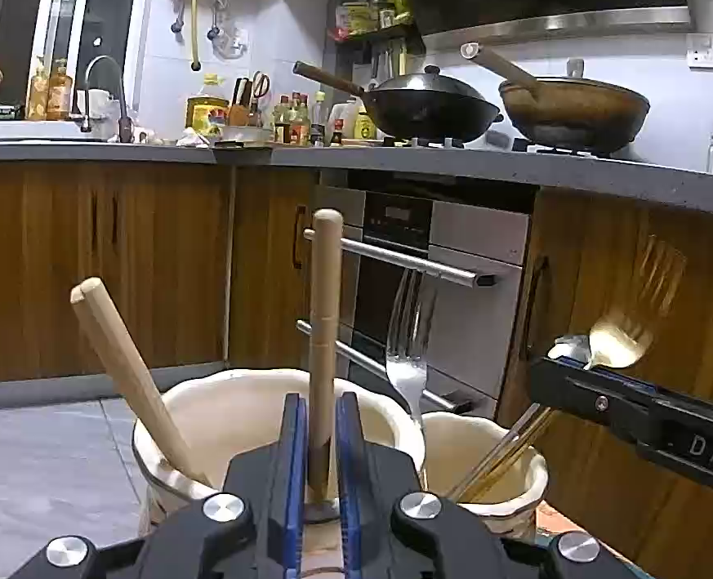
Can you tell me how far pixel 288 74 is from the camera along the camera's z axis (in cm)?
185.8

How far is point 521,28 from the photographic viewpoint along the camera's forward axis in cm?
120.6

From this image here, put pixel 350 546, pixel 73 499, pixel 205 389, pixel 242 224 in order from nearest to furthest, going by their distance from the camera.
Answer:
pixel 350 546
pixel 205 389
pixel 73 499
pixel 242 224

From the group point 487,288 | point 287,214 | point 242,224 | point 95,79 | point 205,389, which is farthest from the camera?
point 95,79

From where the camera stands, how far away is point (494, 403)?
76.0 cm

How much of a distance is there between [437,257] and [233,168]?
2.960 ft

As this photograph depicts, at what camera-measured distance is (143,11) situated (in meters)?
1.745

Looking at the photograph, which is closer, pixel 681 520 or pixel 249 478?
pixel 249 478

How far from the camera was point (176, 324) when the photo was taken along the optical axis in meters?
1.524

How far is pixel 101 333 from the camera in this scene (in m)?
0.088

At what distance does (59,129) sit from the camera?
5.210ft

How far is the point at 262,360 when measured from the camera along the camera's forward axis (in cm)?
142.1

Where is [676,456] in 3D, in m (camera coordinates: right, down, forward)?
(0.093, 0.047, 0.117)

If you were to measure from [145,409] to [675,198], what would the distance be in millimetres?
578

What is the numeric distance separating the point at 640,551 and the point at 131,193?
4.798 ft

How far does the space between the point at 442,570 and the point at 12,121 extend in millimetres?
2058

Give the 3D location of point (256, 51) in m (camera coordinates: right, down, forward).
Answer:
(-0.410, -1.007, 1.929)

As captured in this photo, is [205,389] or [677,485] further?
[677,485]

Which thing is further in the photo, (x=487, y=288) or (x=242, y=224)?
(x=242, y=224)

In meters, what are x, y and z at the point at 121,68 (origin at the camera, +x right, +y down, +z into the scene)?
(-0.973, -0.939, 1.801)

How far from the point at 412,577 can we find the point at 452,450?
17.0cm

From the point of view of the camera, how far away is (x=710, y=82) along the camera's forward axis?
855 millimetres

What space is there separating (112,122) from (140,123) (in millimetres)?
152
